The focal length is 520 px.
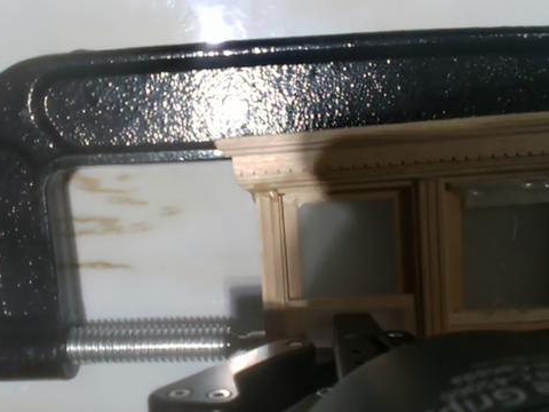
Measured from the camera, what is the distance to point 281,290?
0.210 metres

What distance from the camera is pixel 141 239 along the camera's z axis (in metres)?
0.230

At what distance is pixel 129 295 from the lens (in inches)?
9.25

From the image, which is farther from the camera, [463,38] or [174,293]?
[174,293]

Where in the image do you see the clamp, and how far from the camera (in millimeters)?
(178, 92), 207 millimeters

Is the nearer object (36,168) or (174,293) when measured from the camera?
(36,168)

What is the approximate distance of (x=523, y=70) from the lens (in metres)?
0.205

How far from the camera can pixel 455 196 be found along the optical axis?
0.201m

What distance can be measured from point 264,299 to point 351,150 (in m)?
0.069

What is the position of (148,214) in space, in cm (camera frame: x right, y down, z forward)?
(-5.6, 0.4, 22.8)

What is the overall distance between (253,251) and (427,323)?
0.079m

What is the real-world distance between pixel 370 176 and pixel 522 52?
0.255 ft

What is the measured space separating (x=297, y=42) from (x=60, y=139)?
103 millimetres

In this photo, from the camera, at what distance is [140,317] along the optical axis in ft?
0.777

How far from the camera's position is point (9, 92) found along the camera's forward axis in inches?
8.07

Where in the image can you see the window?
(410,235)

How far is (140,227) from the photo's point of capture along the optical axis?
0.229 m

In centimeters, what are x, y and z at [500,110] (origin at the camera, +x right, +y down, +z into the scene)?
(9.0, -3.8, 20.8)
